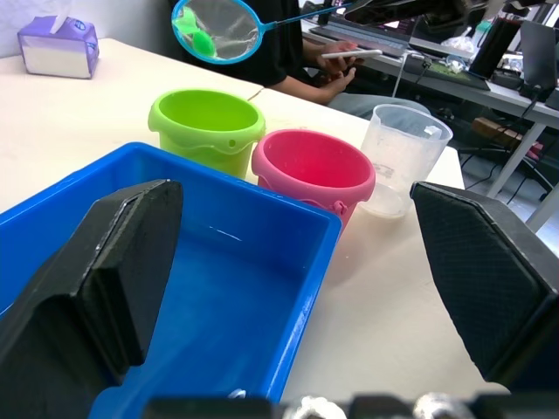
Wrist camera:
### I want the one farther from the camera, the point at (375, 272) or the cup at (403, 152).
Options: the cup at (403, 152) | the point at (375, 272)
the cup at (403, 152)

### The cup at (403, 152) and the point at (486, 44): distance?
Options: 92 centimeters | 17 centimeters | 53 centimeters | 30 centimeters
92 centimeters

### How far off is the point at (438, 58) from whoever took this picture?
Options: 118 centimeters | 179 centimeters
118 centimeters

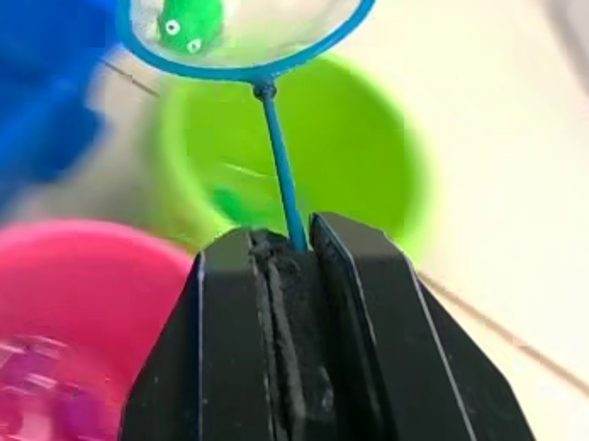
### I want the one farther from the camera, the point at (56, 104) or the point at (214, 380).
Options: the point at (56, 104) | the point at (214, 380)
the point at (56, 104)

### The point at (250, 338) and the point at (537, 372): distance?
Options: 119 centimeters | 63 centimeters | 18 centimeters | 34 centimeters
34 centimeters

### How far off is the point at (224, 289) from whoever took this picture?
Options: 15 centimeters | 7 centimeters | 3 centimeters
7 centimeters

